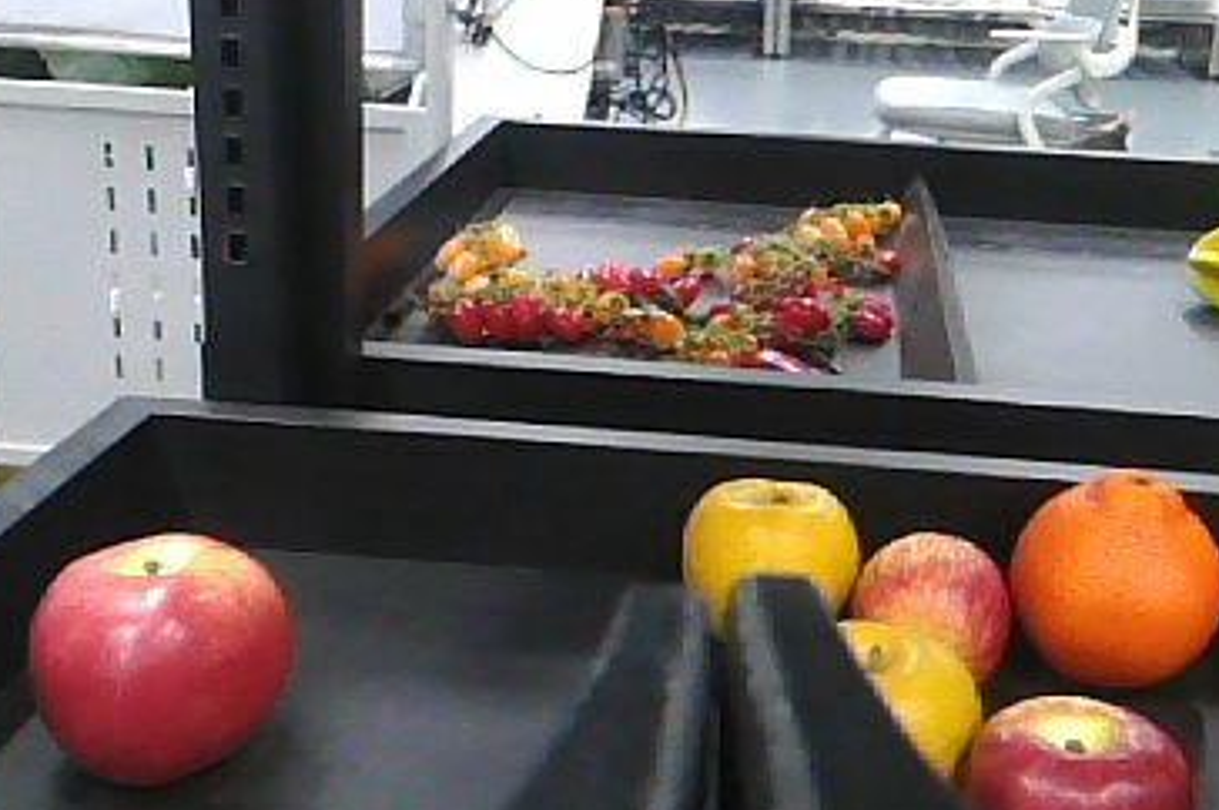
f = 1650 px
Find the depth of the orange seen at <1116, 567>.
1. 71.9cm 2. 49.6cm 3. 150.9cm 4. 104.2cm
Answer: 1.
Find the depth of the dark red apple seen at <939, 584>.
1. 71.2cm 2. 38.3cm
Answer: 1.
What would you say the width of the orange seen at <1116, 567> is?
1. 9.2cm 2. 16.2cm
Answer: 1.
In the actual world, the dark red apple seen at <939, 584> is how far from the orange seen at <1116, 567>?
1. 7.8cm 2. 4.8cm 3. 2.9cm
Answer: 1.
